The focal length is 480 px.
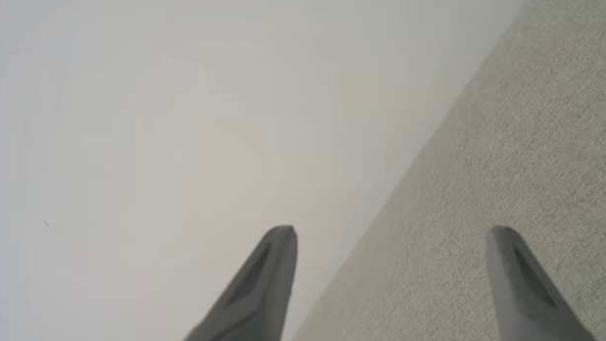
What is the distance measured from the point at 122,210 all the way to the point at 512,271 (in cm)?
69.8

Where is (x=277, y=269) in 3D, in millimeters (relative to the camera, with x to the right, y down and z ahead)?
(-5, 19, 96)

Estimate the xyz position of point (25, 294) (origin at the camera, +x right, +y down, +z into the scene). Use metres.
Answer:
(-0.426, 0.194, 0.827)

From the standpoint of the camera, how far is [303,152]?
65.2 centimetres

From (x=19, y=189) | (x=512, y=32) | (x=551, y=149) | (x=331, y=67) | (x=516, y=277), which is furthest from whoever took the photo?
(x=19, y=189)

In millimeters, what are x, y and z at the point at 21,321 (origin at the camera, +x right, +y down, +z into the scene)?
(-452, 248, 862)

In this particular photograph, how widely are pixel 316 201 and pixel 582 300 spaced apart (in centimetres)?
52.5

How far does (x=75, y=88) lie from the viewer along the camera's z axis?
2.091 feet

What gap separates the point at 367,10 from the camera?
1.805ft

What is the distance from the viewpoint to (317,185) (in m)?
0.677

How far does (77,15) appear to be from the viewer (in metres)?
0.591

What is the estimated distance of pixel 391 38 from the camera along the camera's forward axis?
56.2 centimetres

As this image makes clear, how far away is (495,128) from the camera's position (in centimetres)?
29.6

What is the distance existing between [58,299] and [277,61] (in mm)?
535

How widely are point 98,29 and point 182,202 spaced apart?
9.35 inches

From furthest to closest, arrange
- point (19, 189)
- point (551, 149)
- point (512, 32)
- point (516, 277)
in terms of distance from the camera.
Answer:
point (19, 189) > point (512, 32) > point (551, 149) > point (516, 277)

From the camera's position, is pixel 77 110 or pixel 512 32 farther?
pixel 77 110

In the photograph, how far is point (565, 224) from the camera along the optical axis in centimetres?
19.9

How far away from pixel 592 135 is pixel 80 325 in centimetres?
85.6

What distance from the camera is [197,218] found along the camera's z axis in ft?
2.365

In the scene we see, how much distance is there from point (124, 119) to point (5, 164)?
183 millimetres

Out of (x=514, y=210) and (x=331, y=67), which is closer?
(x=514, y=210)
